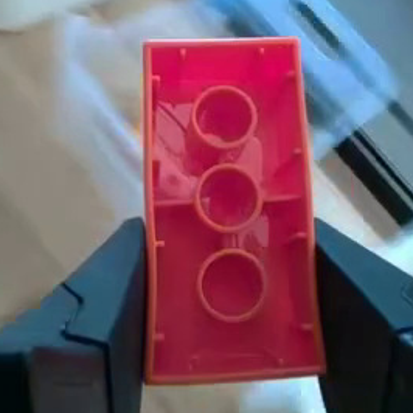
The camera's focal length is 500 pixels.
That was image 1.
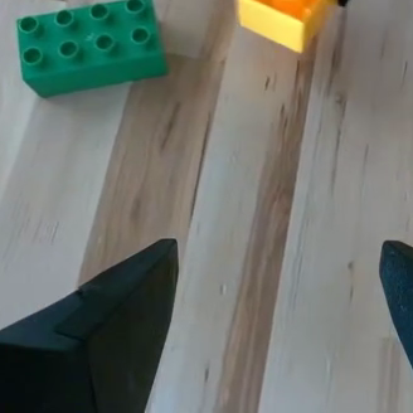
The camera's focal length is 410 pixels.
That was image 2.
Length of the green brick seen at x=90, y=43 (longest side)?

~0.063 m

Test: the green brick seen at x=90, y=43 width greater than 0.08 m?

no

